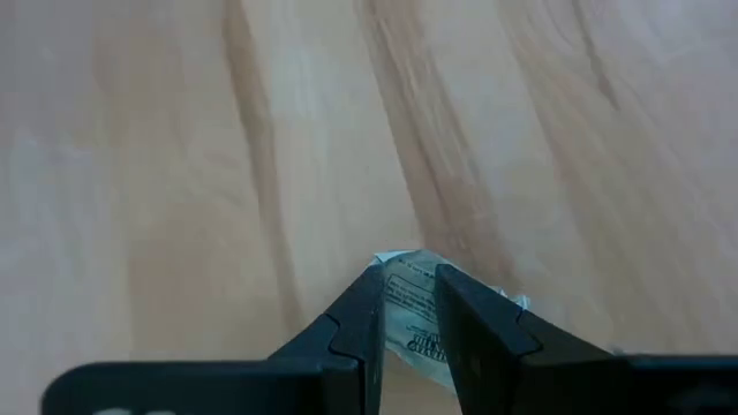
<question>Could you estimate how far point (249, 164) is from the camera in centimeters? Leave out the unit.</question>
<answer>12.2</answer>
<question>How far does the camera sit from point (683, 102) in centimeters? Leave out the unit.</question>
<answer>11.6</answer>
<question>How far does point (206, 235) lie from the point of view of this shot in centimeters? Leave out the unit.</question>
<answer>11.8</answer>
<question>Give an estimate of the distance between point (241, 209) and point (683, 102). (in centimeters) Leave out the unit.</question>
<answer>14.4</answer>
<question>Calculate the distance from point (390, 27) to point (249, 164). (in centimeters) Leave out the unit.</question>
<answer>6.7</answer>
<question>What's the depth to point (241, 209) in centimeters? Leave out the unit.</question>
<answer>11.9</answer>
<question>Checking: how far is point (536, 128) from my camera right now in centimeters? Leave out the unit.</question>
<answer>11.8</answer>
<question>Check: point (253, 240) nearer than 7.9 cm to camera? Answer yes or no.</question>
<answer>no</answer>
